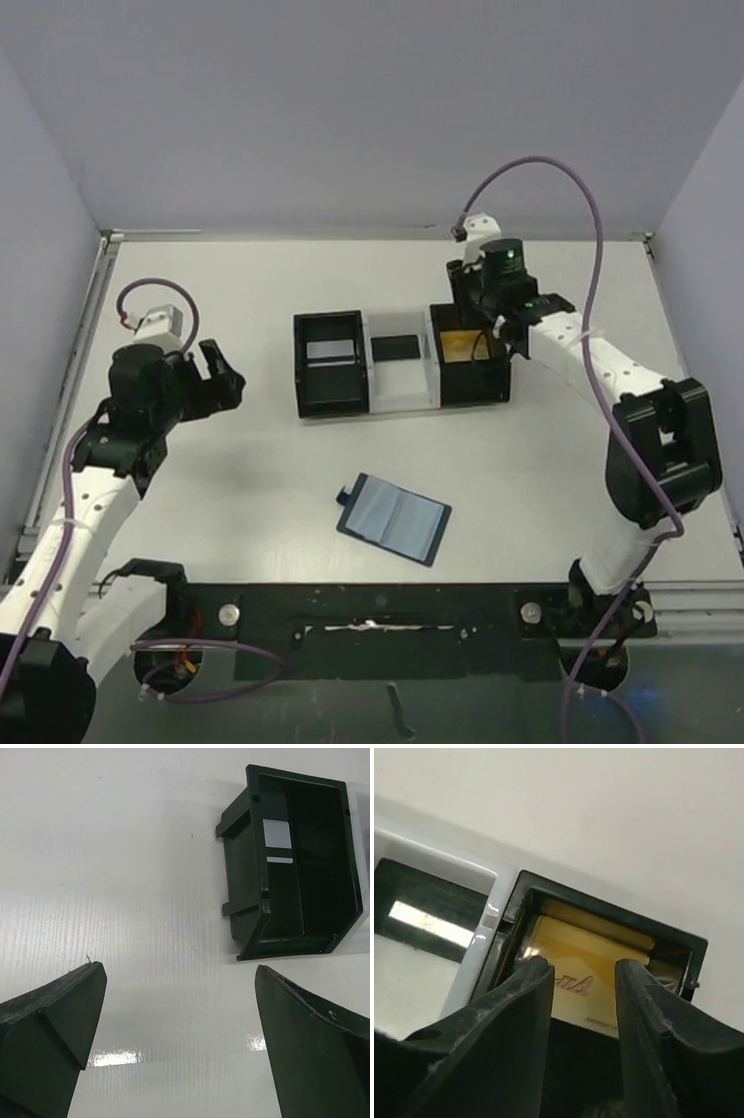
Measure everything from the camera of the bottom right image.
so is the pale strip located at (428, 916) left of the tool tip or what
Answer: Yep.
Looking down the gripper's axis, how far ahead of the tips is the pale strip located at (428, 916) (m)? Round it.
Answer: 0.10 m.
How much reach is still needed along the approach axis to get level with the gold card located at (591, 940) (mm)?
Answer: 91 mm.
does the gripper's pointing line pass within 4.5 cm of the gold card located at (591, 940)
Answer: Nope.
